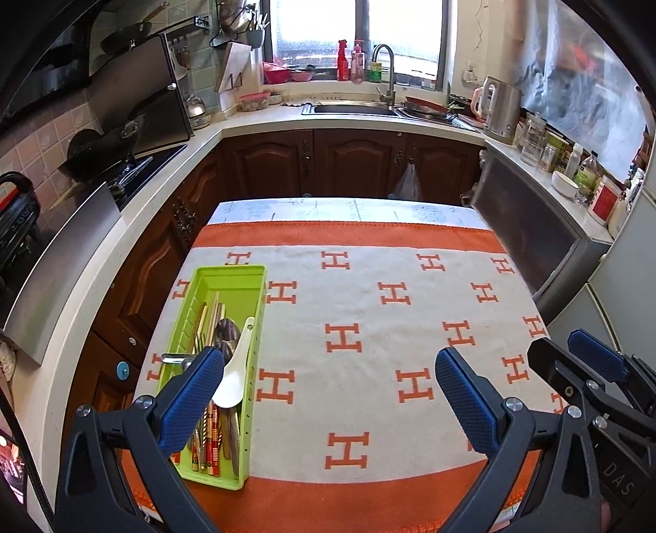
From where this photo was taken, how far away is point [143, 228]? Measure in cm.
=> That's 41.7 cm.
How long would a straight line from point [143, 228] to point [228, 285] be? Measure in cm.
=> About 25.1 cm apart.
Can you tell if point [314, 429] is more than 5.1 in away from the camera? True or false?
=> True.
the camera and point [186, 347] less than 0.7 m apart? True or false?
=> True.
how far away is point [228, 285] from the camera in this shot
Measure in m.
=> Close to 0.390 m.
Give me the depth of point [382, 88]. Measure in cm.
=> It's about 105.4 cm away.
